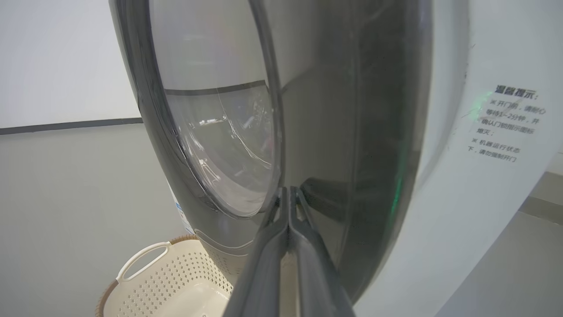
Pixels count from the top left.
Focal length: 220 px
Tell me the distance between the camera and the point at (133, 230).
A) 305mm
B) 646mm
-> B
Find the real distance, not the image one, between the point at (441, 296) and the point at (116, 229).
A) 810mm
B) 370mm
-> A
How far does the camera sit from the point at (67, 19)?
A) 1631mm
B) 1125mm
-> B
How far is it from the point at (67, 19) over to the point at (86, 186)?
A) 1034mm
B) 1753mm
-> A
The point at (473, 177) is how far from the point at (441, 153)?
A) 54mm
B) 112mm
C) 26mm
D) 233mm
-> C
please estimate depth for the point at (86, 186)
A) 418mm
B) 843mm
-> B
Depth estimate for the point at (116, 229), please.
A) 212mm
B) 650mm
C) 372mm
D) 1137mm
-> B
